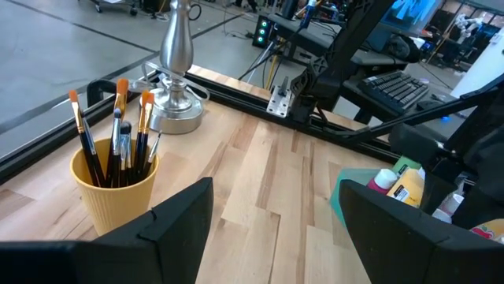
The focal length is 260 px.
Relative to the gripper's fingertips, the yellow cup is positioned 147 millimetres left, 87 millimetres down and 118 millimetres forward.
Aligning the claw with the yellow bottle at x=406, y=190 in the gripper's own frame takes 194 millimetres right and 119 millimetres down.
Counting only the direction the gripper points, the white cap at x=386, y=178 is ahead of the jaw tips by 256 millimetres.
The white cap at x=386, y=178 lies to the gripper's right.
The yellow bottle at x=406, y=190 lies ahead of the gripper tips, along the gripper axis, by 203 millimetres.
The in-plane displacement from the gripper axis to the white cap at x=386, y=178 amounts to 194 millimetres right and 129 millimetres down.
